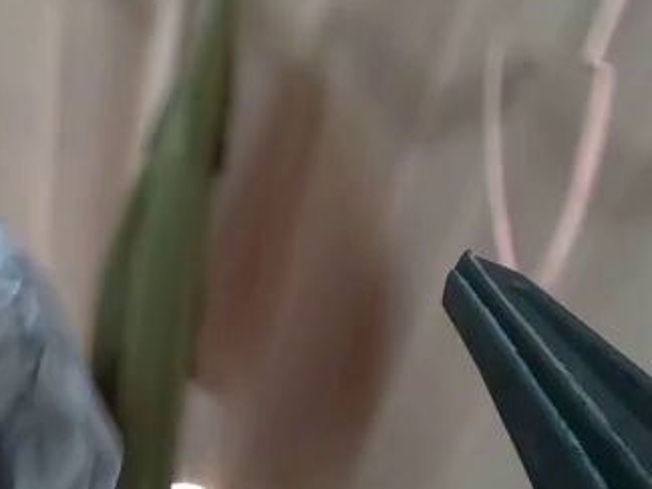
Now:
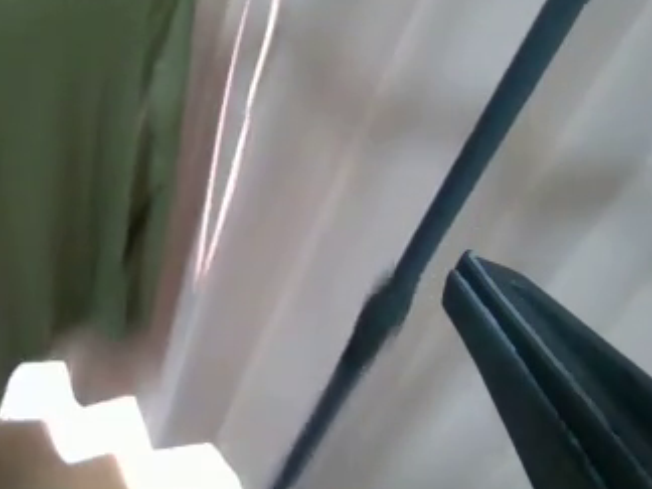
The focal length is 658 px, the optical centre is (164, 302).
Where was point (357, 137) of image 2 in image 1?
[609, 200]
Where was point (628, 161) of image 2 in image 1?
out of view
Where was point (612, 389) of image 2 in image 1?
on the gripper
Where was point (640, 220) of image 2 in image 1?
out of view
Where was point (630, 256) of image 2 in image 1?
out of view
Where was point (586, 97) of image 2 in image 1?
out of view
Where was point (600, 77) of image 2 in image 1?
out of view
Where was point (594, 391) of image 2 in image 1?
on the gripper
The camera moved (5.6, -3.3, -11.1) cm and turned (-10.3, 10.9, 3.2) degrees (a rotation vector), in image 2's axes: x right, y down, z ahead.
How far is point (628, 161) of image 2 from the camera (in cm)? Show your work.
Same point in image 1: out of view, so can't triangulate
Depth ~ 63.4 cm
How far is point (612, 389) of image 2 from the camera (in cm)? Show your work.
Same point in image 1: it moves with the camera, so can't triangulate
Depth ~ 10.3 cm
